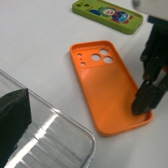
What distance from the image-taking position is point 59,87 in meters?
0.211

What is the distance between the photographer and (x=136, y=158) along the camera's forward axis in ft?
0.532

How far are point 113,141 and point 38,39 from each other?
20.8 centimetres

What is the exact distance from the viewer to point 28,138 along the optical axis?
0.167m

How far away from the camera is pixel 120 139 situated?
0.569 feet

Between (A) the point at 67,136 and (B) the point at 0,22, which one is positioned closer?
(A) the point at 67,136

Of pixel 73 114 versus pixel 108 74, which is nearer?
pixel 73 114

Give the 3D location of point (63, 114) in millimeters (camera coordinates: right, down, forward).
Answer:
(-25, 37, 187)

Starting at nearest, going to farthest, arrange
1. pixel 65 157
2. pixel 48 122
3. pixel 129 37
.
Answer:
pixel 65 157 < pixel 48 122 < pixel 129 37

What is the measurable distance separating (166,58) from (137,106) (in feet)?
0.206

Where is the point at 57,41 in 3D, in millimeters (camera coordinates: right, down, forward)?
(-46, -75, 271)

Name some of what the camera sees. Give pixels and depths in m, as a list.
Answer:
- orange phone case (107, 84): 0.219 m

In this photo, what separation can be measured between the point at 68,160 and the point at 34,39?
0.677 ft

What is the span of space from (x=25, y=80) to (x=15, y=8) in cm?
20.2

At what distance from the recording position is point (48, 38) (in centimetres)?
27.4

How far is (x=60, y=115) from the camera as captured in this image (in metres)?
0.186

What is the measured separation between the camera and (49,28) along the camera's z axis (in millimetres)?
292

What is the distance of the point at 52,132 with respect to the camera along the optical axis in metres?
0.173
